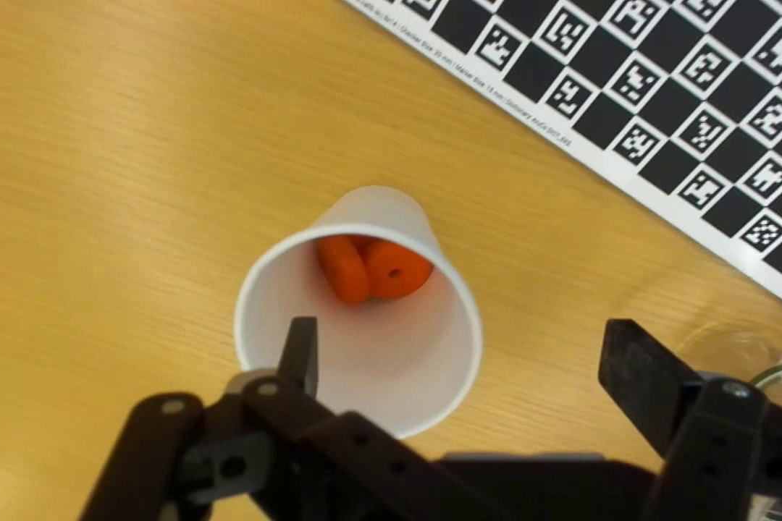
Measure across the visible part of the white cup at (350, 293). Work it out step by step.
Real size ≈ 8.2 cm
Edge pixels: (263, 254), (481, 352)
Size in the image = √((481 − 263)² + (352 − 254)²) = 239 px
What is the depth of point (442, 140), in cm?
26.4
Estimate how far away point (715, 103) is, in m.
0.237
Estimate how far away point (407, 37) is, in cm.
24.1
